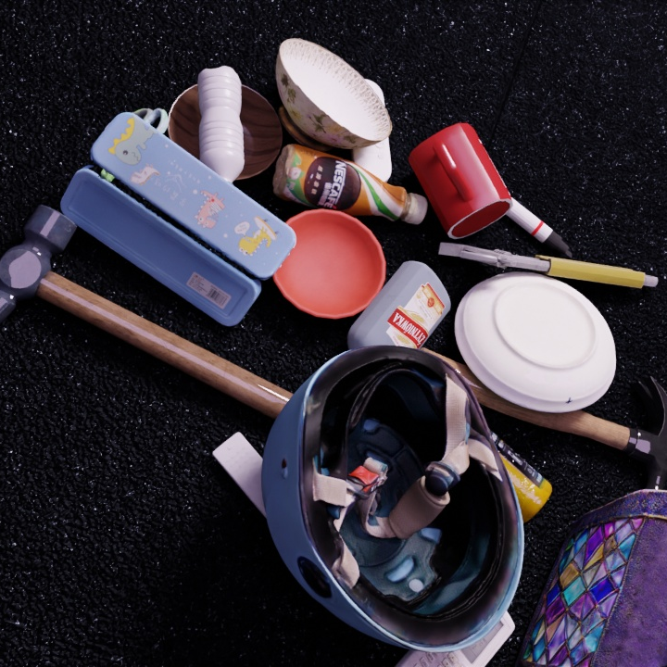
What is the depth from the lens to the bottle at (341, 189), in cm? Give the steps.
Edge pixels: (275, 166), (425, 213)
Actual span parallel to the image plane ≈ 17.0 cm
Span in pixels = √((425 - 275)² + (213 - 166)²) = 157 px
Focal length ≈ 850 px
Distance = focal length × actual span / span in pixels = 850 × 17.0 / 157 = 92.0 cm
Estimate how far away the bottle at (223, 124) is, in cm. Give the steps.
Edge pixels: (224, 65), (227, 181)
Actual span parallel to the image plane ≈ 11.7 cm
Span in pixels = √((227 - 224)² + (181 - 65)²) = 116 px
Distance = focal length × actual span / span in pixels = 850 × 11.7 / 116 = 85.7 cm
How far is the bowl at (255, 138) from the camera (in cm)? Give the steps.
Edge pixels: (167, 134), (282, 134)
Actual span parallel to the image plane ≈ 12.3 cm
Span in pixels = 282 - 167 = 115 px
Distance = focal length × actual span / span in pixels = 850 × 12.3 / 115 = 90.9 cm
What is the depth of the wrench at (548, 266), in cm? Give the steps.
Edge pixels: (437, 250), (657, 283)
Actual span parallel to the image plane ≈ 25.0 cm
Span in pixels = √((657 - 437)² + (283 - 250)²) = 222 px
Distance = focal length × actual span / span in pixels = 850 × 25.0 / 222 = 95.7 cm
